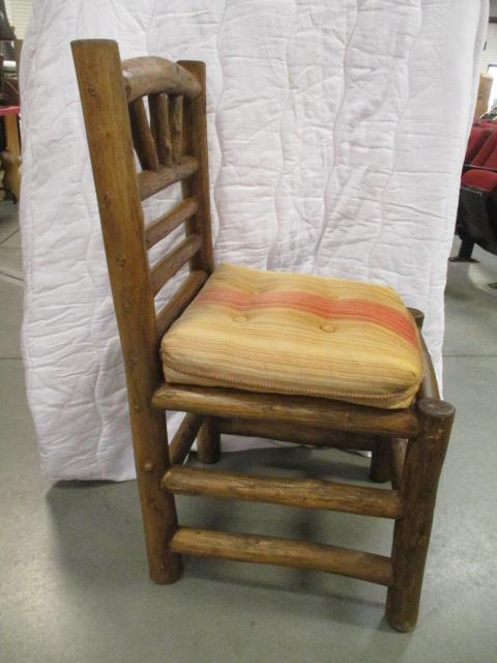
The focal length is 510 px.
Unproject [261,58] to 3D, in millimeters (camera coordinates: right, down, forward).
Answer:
(21, -434, 816)

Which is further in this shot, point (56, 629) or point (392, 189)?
point (392, 189)

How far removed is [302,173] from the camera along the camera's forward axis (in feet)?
3.03

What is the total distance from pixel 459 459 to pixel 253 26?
919 millimetres

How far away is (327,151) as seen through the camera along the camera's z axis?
914mm

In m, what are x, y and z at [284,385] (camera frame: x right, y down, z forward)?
(0.04, 0.06, 0.61)

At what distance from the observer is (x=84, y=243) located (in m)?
0.84

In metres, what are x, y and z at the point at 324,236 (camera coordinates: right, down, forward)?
(0.15, -0.18, 0.98)

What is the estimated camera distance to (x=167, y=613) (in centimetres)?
77

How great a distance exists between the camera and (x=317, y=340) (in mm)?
633

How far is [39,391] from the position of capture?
93 centimetres

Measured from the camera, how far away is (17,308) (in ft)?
5.71

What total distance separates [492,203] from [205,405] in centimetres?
164

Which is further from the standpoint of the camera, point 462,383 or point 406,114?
point 462,383

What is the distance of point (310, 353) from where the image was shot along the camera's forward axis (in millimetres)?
608

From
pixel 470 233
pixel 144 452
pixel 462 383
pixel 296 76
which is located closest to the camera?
pixel 144 452

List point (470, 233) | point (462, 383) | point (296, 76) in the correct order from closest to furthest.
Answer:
point (296, 76)
point (462, 383)
point (470, 233)

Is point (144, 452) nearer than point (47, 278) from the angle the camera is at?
Yes

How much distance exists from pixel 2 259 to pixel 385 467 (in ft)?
6.25

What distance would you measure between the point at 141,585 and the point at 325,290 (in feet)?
1.80

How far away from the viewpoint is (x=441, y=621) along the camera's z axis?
2.51ft

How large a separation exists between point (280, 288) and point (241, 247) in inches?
7.7

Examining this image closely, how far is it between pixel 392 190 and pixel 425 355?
1.09ft
